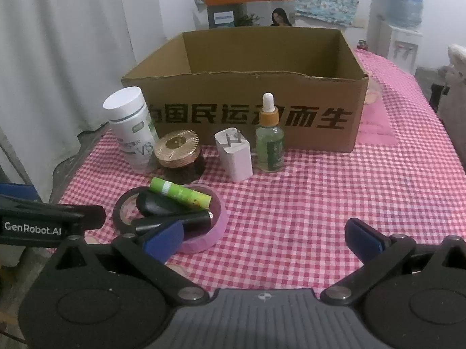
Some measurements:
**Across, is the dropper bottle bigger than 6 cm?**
no

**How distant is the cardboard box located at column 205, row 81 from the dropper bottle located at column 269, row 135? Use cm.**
About 9.4 cm apart.

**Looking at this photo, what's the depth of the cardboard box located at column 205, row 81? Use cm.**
Maybe 26.7 cm.

